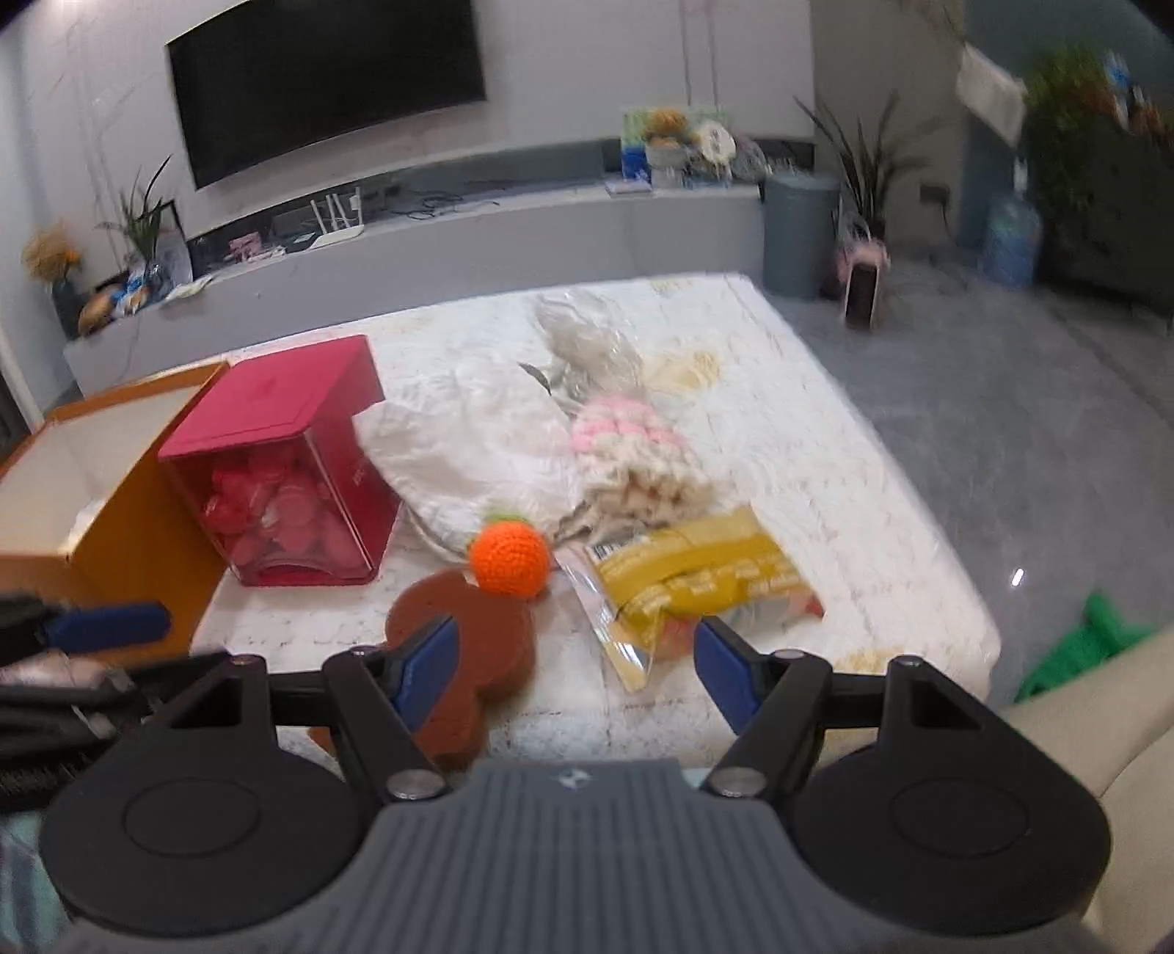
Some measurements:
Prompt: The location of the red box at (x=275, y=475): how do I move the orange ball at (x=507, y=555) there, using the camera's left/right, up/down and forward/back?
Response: 13.1cm to the left / 4.0cm up / 0.1cm forward

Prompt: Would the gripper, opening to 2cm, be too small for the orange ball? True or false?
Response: true

